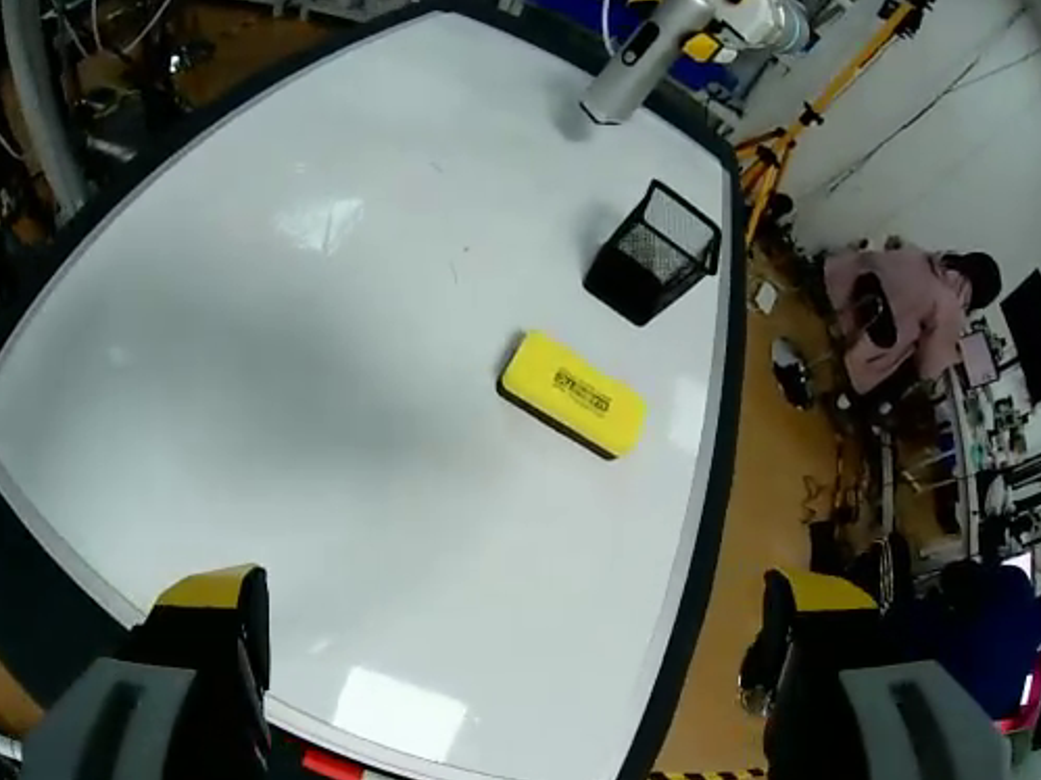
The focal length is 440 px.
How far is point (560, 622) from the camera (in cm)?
26.6
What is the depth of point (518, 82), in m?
0.509
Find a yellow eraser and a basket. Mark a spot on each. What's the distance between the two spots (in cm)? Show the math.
Yellow eraser: pixel (549, 380), depth ≈ 30.8 cm
Basket: pixel (660, 251), depth ≈ 31.8 cm
Difference in the image plane ≈ 13.4 cm
Depth difference = 31.8 - 30.8 = 1.0 cm
Distance = √(difference in the image plane² + depth difference²) = √(13.4² + 1.0²) = 13.4 cm
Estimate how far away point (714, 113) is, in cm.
153.4
